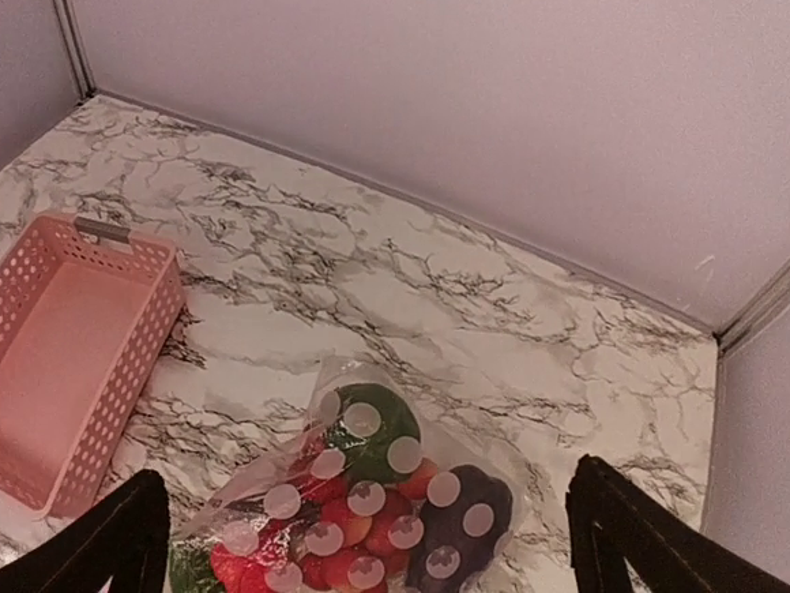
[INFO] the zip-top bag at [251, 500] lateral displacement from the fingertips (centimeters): 7.8 to the left
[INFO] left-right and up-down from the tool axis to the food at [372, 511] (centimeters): 0.8 to the right, 18.9 down
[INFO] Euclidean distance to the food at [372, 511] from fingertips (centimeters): 22.6
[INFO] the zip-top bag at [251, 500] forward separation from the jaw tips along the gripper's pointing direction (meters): 0.134
